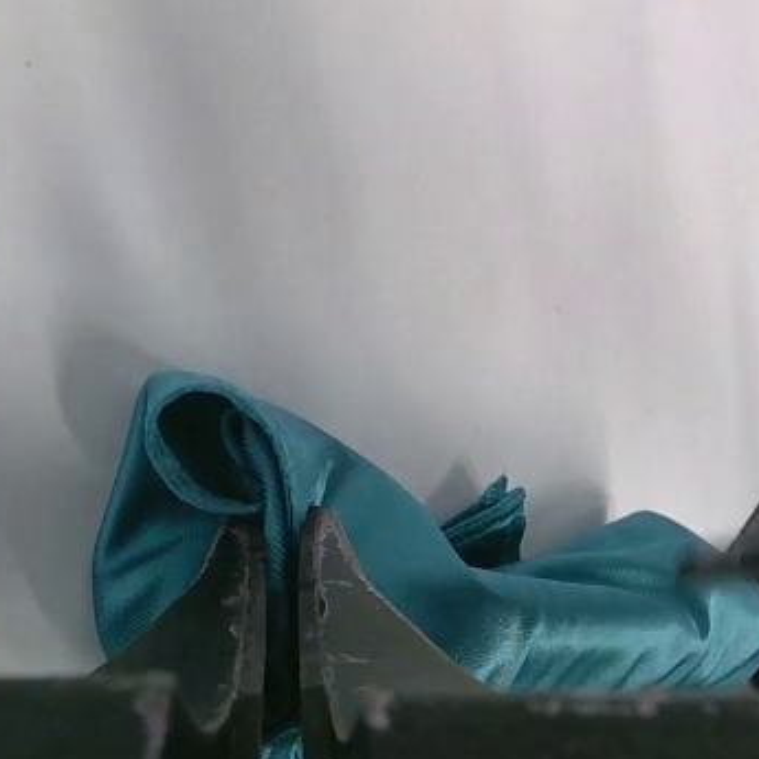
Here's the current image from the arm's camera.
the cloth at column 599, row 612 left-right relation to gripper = right
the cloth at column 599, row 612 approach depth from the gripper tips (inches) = 0.7
